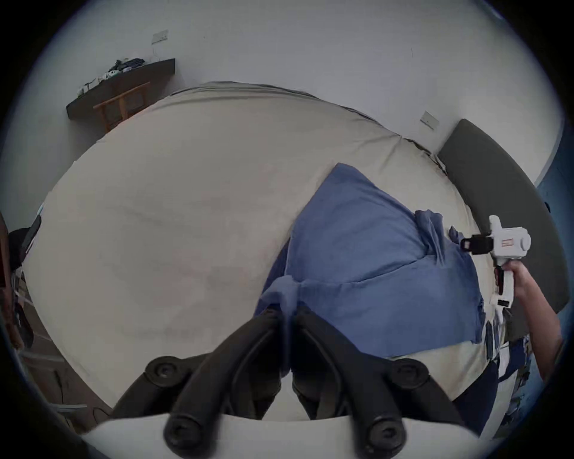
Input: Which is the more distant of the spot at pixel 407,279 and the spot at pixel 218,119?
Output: That's the spot at pixel 218,119.
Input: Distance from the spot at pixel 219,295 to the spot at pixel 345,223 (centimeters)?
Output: Close to 24.0cm.
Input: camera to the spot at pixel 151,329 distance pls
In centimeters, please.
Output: I'd estimate 14.6cm.
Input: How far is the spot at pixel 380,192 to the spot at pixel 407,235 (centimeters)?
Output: About 12.4cm, straight-line.
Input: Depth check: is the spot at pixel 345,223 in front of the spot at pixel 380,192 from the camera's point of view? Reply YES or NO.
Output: YES
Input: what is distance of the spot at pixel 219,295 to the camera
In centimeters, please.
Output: Somewhere near 19.6cm.
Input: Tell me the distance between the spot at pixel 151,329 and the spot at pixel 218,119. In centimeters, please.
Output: Roughly 59.0cm in a straight line.
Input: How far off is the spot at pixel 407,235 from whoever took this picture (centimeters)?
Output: Looks like 32.3cm.
